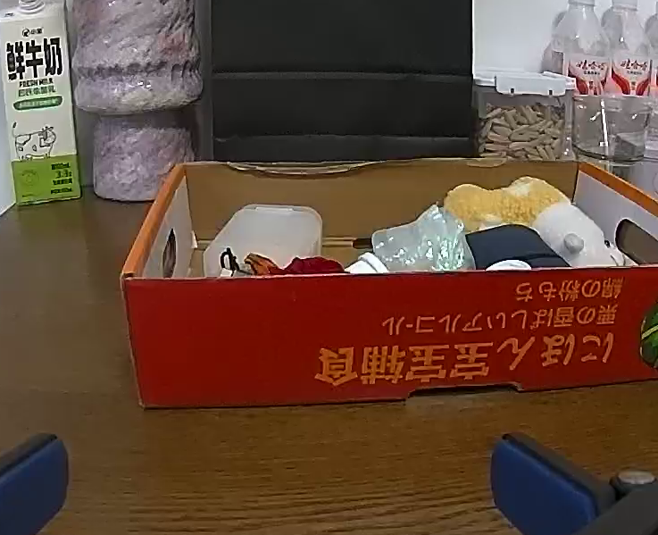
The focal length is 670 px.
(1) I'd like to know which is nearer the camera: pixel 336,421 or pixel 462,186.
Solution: pixel 336,421
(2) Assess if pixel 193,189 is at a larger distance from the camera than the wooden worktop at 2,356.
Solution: yes
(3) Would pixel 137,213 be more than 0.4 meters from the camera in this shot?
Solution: yes
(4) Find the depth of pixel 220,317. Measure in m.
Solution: 0.299 meters
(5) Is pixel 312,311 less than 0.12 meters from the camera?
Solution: no
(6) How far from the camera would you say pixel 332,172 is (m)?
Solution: 0.512 meters
